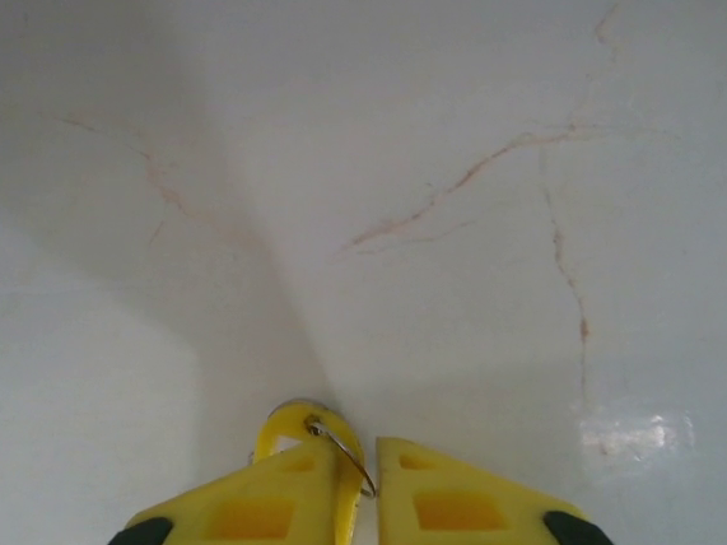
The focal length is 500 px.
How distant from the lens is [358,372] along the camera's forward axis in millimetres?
97

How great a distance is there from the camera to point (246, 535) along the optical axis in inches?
2.78

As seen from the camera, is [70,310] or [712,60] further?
[70,310]

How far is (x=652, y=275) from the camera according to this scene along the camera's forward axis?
0.087m

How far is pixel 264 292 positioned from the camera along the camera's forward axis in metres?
0.098

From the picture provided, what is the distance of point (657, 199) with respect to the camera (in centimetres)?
8.6

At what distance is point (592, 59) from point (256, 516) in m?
0.090

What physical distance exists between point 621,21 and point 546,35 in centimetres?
1.2

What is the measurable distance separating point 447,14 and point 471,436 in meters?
0.077

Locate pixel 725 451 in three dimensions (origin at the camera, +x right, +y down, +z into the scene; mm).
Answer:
(64, 32, 89)

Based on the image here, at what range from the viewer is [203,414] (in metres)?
0.104

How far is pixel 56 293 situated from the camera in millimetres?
105

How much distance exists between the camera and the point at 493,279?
0.300 feet

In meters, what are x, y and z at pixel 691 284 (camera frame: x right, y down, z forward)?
(0.056, 0.002, 0.087)

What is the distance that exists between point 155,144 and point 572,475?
10.2cm

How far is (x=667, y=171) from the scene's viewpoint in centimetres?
8.5

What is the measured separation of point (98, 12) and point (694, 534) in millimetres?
149

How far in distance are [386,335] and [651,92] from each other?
0.061 m

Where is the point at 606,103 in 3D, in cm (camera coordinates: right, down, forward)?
(4.1, -2.8, 8.5)
